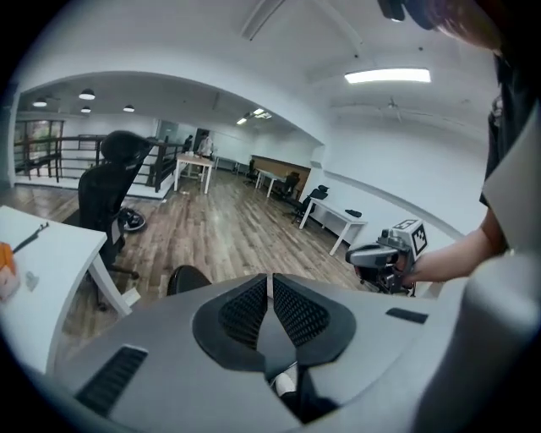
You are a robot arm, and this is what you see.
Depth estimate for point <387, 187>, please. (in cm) around 199.8 cm
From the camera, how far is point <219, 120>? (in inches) around 201.9 in
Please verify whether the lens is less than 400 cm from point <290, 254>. yes
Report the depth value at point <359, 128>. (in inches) around 94.5 in
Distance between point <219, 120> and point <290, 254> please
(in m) around 6.664 m
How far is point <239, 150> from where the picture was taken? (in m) around 5.930 m
